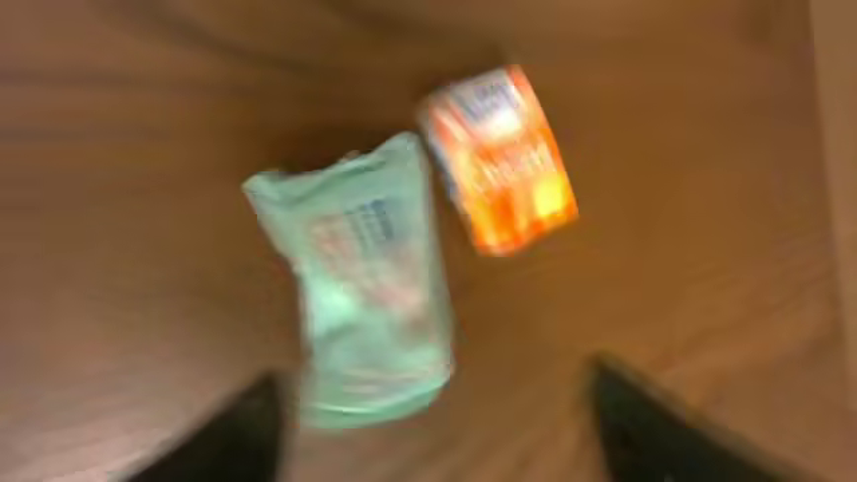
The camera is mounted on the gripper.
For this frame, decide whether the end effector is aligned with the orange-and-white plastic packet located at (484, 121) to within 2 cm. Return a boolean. false
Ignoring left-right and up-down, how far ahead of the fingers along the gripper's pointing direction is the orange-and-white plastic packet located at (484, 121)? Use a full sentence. The fingertips would draw even with the orange-and-white plastic packet located at (484, 121) after a forward move of 131 mm.
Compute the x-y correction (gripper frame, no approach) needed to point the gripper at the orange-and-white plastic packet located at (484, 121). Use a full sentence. To line the gripper up with the orange-and-white plastic packet located at (484, 121) in its own frame, it should move 26 mm right and 38 mm up.
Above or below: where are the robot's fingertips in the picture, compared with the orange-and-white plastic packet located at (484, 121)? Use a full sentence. The robot's fingertips appear below the orange-and-white plastic packet located at (484, 121) in the picture.
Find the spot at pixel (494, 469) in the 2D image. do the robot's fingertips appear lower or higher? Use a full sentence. In the 2D image, the robot's fingertips appear higher than the spot at pixel (494, 469).
